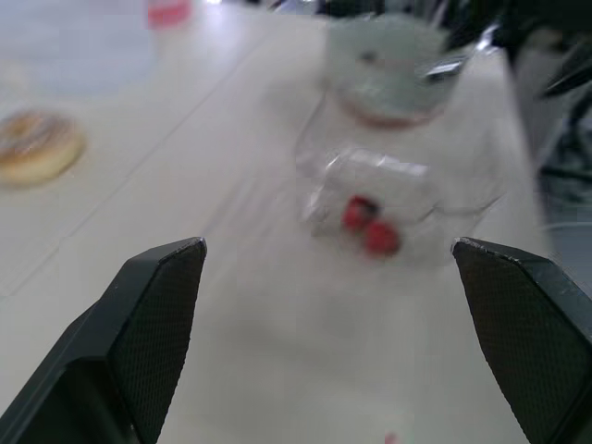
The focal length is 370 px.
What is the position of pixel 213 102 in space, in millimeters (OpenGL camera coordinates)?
(-104, 149, -449)

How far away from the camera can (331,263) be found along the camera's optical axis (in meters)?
0.29

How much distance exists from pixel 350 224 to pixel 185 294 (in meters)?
0.23

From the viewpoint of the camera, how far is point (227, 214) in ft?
1.04

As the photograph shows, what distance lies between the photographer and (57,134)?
34.4 cm

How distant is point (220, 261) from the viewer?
0.924 ft

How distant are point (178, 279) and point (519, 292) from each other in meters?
0.07

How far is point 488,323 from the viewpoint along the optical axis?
0.08 meters

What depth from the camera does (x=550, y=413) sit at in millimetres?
63

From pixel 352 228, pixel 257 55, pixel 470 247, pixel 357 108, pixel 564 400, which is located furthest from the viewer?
pixel 257 55

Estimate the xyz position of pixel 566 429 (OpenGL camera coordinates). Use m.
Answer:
(0.046, -0.035, -0.061)

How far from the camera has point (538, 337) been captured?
0.07 m

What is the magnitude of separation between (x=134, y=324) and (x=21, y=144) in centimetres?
35.6

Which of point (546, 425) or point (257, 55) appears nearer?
point (546, 425)

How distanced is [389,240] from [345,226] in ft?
0.13

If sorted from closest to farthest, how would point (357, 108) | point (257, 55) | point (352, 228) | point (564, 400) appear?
point (564, 400)
point (352, 228)
point (357, 108)
point (257, 55)

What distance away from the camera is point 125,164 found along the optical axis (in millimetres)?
356

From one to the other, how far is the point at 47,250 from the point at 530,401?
31.7 cm

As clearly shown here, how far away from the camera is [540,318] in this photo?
66mm

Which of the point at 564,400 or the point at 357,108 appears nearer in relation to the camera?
the point at 564,400

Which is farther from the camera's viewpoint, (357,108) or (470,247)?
(357,108)

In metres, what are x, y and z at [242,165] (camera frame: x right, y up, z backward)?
(-0.055, 0.057, -0.365)
